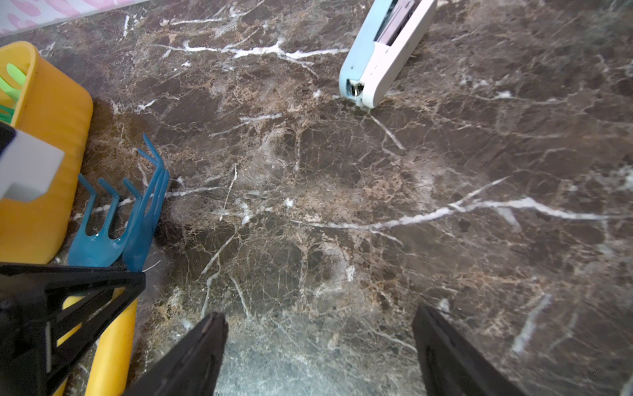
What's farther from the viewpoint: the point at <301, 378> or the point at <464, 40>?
point at <464, 40>
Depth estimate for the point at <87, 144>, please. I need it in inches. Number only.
11.1
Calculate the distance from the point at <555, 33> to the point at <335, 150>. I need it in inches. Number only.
8.1
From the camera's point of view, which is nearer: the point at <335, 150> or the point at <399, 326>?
point at <399, 326>
